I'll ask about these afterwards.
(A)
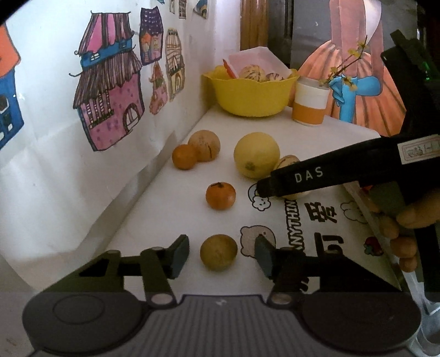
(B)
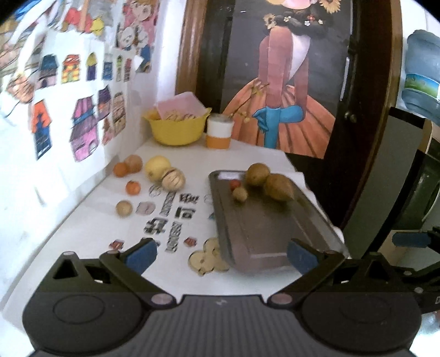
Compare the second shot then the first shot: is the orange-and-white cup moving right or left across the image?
right

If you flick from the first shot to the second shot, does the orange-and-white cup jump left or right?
left

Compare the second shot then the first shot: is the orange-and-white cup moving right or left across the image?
right

